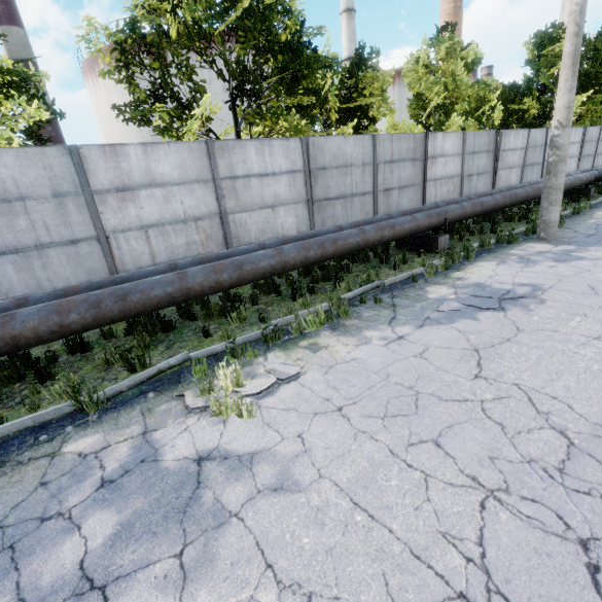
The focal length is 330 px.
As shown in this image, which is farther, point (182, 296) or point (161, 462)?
point (182, 296)

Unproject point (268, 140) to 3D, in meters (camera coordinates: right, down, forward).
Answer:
(-0.91, -4.50, 9.18)

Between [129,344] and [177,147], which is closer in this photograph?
[129,344]

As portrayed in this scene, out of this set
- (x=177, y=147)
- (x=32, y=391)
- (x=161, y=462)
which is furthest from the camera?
(x=177, y=147)

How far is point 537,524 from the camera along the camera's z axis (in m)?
2.45

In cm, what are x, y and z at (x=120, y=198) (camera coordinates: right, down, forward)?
(-407, -234, 755)

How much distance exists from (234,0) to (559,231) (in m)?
12.2

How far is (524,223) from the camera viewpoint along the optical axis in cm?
1251

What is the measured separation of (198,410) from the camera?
4263 mm

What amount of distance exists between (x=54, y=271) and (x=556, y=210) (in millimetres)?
13134

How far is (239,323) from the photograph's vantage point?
6662 mm

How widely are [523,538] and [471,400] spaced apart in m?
1.55

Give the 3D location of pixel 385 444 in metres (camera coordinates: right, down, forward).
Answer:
(0.86, 1.45, 3.36)

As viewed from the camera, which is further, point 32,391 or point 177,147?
point 177,147

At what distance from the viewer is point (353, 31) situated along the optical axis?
252 ft

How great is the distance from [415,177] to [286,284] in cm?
805

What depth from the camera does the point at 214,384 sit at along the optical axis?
15.6ft

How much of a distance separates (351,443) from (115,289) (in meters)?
4.31

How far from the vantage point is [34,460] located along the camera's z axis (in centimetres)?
380

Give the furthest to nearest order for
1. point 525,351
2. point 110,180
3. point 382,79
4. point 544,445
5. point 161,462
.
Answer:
point 382,79
point 110,180
point 525,351
point 161,462
point 544,445

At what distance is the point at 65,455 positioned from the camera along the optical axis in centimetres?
381

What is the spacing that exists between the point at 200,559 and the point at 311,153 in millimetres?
9814

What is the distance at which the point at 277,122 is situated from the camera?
1159cm
